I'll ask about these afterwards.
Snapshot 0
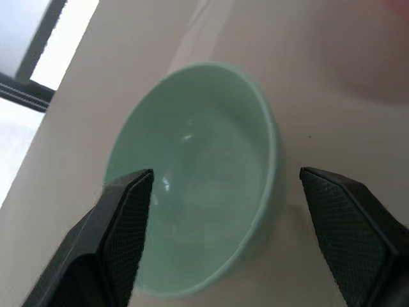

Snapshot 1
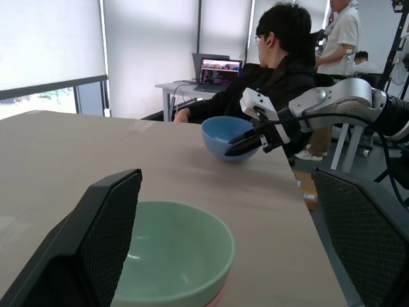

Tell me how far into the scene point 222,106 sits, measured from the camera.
41.1 inches
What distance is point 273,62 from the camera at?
37.7 inches
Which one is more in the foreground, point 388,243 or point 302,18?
Point 388,243
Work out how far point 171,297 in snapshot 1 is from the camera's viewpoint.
6.3 inches
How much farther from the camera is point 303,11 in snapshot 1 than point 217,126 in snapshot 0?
29.3 inches
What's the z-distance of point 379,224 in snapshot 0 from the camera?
2.5 inches
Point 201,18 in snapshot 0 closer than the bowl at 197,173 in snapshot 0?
No
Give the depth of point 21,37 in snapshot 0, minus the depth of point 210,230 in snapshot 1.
19.4 inches
